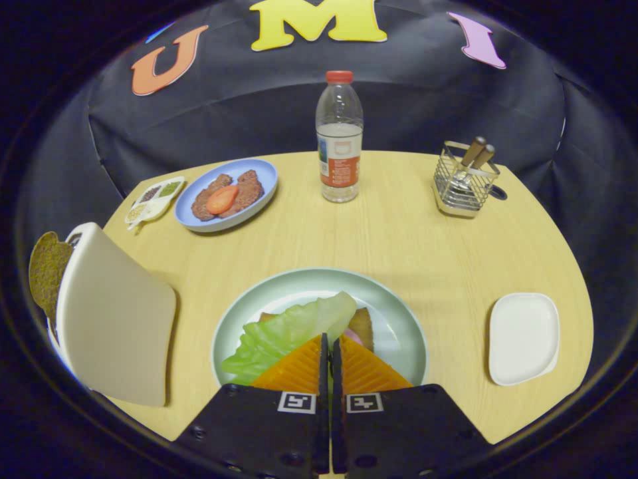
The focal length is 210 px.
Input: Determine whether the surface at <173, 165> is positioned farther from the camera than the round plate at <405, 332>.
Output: yes
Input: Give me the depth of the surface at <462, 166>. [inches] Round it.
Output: Estimated at 9 in.
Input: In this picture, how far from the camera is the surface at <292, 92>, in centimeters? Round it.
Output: That's 44 cm.
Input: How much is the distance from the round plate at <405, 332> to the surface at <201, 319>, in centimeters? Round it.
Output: It's about 23 cm.
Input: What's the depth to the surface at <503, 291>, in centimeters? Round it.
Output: 19 cm.
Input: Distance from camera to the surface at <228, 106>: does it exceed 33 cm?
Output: yes
